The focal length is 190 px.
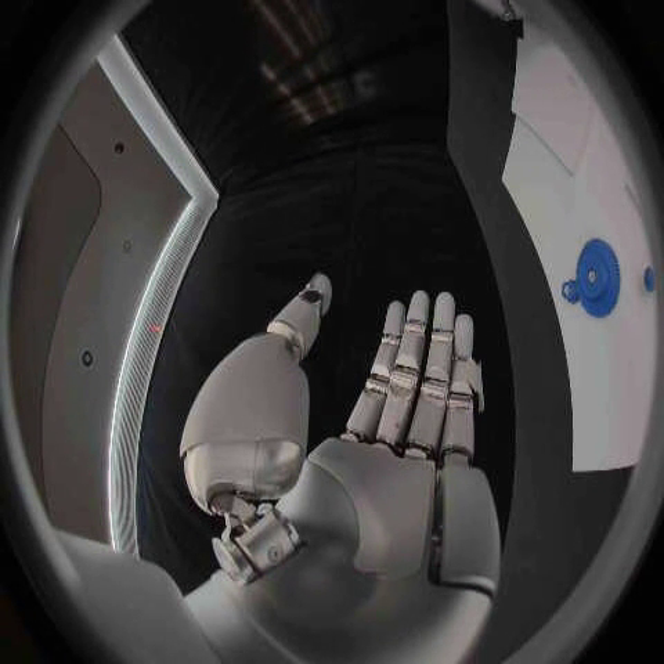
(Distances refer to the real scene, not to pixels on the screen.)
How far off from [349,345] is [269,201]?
921 mm

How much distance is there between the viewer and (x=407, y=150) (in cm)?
85.6

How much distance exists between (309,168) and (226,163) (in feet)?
2.79

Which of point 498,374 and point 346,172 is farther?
point 346,172

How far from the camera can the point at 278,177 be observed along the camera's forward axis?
109.3cm

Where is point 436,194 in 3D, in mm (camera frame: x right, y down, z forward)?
(466, -510, 708)

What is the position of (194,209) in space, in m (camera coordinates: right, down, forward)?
(-1.161, -0.816, 1.178)

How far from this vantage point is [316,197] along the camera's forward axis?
0.90 metres

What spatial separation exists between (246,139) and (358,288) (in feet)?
4.52

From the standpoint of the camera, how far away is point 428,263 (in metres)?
0.62

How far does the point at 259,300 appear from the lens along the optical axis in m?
0.79

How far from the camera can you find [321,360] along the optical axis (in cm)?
62.3

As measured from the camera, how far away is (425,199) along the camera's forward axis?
0.71 m

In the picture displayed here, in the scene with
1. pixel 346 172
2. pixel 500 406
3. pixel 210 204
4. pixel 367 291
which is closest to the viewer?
pixel 500 406

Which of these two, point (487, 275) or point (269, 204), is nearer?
point (487, 275)

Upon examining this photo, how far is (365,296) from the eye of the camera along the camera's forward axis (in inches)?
25.58

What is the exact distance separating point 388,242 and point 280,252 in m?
0.49

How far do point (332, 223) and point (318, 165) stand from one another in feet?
1.61

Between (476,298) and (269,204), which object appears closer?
(476,298)

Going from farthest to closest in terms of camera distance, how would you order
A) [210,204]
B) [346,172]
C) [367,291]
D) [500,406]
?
[210,204] > [346,172] > [367,291] > [500,406]

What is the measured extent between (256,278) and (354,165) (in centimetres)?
74.2

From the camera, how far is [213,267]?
0.99 meters

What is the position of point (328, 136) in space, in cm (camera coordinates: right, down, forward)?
(-4.6, -111.4, 106.4)
